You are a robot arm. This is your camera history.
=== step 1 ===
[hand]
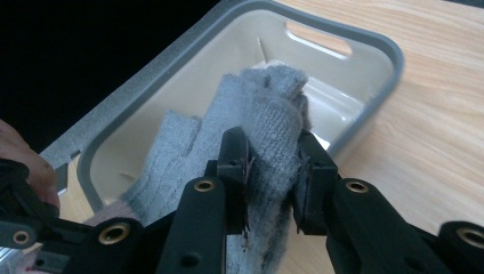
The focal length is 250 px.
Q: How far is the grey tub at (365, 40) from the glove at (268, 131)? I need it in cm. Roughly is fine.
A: ~17 centimeters
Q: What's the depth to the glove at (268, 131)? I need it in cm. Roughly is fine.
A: ~9 centimeters
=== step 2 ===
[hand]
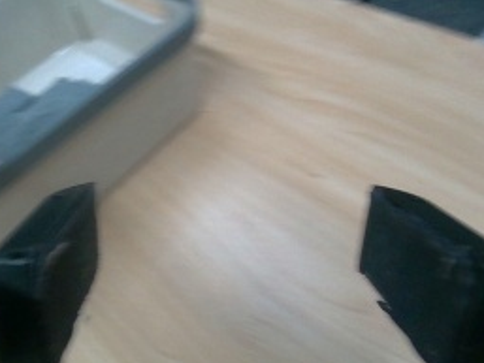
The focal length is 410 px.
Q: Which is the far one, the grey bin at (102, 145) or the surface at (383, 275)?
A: The grey bin at (102, 145)
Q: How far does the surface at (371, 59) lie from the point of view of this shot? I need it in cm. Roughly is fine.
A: ~36 centimeters
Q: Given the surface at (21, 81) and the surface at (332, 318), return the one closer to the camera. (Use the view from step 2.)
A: The surface at (332, 318)
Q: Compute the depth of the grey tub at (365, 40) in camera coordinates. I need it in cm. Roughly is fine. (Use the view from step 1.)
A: ~21 centimeters
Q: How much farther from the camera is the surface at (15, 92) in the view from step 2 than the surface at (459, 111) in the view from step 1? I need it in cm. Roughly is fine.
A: 8 centimeters
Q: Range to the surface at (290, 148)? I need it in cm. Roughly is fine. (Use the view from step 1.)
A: ~9 centimeters
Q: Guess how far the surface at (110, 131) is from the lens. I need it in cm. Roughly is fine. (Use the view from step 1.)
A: ~26 centimeters
